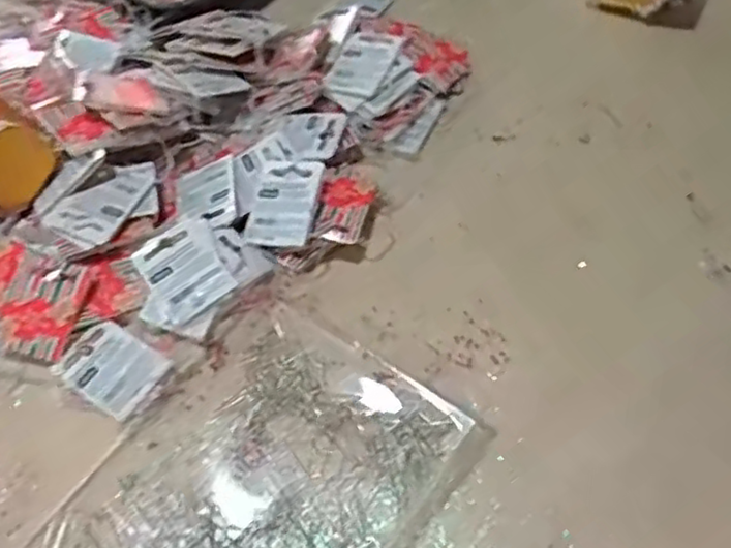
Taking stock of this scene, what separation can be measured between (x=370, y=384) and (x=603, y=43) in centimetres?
33.8

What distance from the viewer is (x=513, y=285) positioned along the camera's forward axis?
431 mm

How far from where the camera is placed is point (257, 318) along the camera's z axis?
1.453 ft

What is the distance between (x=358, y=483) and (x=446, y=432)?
0.184 feet

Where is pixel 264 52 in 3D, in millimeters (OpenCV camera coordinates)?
(-74, -162, 523)

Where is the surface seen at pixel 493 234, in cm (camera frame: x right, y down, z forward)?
(8.4, -2.6, 46.2)

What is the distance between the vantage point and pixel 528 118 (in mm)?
509

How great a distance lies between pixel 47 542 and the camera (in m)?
0.376

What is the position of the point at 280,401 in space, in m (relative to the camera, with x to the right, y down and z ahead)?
(-0.049, 0.074, 0.412)

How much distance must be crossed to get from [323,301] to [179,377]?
9.8cm

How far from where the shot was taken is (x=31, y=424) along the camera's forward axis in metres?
0.411

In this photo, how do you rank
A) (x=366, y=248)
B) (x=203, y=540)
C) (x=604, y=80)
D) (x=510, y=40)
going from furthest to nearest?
(x=510, y=40) > (x=604, y=80) > (x=366, y=248) > (x=203, y=540)

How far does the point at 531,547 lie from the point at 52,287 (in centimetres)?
31.5

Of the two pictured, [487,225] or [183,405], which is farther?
[487,225]

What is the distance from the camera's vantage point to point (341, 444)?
394 mm

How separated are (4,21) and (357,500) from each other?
52.5 centimetres

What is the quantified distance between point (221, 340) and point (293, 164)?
124 mm

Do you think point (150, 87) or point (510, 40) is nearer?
point (150, 87)

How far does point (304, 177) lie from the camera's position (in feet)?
1.505

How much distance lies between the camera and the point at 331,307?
0.447 m

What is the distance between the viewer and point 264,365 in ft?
1.394

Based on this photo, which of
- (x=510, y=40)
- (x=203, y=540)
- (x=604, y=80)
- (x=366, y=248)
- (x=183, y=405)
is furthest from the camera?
(x=510, y=40)

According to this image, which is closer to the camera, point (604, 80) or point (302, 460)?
point (302, 460)
